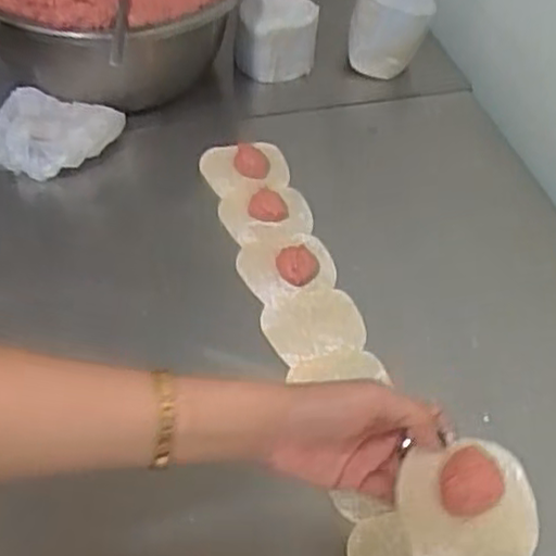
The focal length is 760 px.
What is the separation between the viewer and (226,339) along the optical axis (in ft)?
2.097

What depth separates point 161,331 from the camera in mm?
652

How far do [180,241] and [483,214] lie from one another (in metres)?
0.303

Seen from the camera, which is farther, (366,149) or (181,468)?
(366,149)

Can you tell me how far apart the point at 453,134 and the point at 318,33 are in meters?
0.201

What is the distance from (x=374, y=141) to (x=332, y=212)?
8.6cm

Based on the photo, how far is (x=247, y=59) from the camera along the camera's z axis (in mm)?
843

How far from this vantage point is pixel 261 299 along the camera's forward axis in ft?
2.130

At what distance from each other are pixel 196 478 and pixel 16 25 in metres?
0.460

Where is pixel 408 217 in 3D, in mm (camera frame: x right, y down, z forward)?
(137, -63, 790)

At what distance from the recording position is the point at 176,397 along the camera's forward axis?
0.408 meters

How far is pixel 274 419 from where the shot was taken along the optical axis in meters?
0.421

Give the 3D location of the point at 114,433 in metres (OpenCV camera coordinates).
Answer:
(-0.087, 0.083, 0.402)

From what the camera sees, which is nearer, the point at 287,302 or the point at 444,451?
the point at 444,451

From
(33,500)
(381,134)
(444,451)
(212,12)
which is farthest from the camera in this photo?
(381,134)

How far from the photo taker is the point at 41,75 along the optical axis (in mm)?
794

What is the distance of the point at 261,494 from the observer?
0.539m

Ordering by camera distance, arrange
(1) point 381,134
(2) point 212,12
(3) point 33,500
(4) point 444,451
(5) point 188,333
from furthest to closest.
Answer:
(1) point 381,134, (2) point 212,12, (5) point 188,333, (3) point 33,500, (4) point 444,451

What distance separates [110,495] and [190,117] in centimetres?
46.6

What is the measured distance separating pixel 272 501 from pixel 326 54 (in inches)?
20.99

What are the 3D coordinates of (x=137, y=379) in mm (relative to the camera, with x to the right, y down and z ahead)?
(-76, 55, 411)

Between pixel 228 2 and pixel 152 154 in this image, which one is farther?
pixel 152 154

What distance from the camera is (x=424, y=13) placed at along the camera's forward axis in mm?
858
